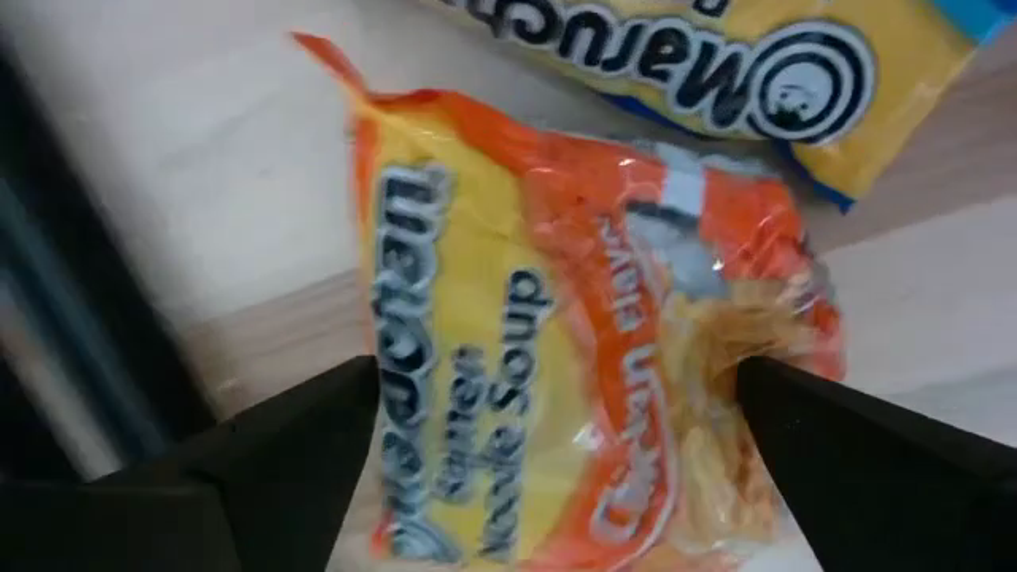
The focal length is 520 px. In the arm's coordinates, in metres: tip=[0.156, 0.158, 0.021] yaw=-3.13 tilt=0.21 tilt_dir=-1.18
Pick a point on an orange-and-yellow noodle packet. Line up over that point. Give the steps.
Orange-and-yellow noodle packet: pixel (572, 336)
Spot straight below the gripper: (560, 380)
Error right in the picture ≈ 0.002 m
Error up in the picture ≈ 0.012 m
Picture right, in the arm's axes = (cos(yaw), sin(yaw)) = (cos(-3.13), sin(-3.13)) = (-1.000, -0.012)
Picture up, in the arm's axes = (-sin(yaw), cos(yaw)) = (0.012, -1.000)
Move = error right * picture right + error up * picture up = 0.002 * (-1.000, -0.012) + 0.012 * (0.012, -1.000) = (-0.002, -0.012) m
New position = tip + move = (0.156, 0.158) + (-0.002, -0.012) = (0.154, 0.146) m
Length of the move = sqrt((-0.002)^2 + (-0.012)^2) = 0.012 m
Lined up to begin with (within 0.02 m)? 0.012 < 0.02, so yes
